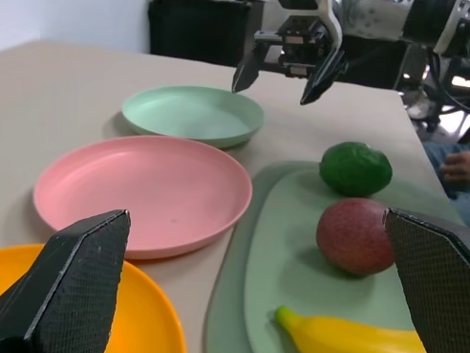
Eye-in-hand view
Quick check: width of the green fruit at (x=353, y=168)? [cm] Roughly is fine. Format: JSON
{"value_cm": 7}
How far from the camera would you say the green fruit at (x=353, y=168) is? [cm] Roughly is fine. Format: JSON
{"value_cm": 37}
